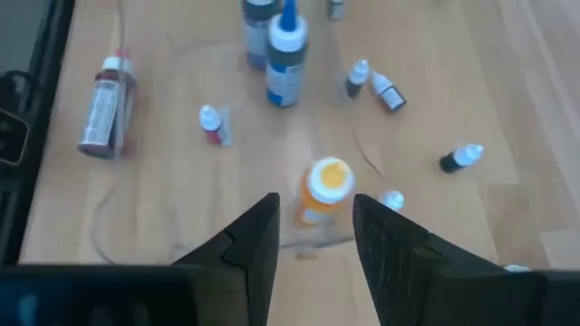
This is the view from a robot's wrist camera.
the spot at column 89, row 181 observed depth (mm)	274
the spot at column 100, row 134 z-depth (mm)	254
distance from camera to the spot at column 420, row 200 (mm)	286
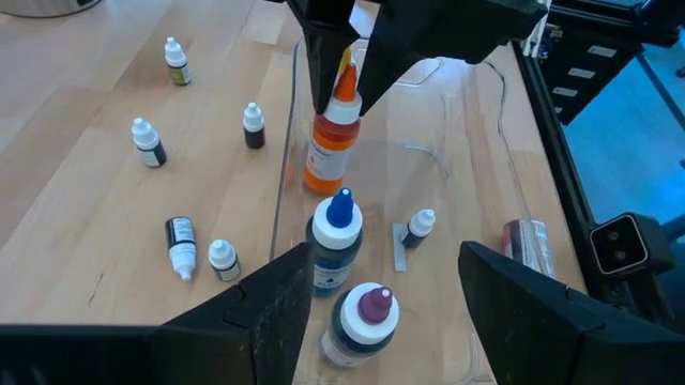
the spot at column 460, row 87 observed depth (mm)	440
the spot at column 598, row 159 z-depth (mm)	1691
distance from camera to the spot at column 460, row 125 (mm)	398
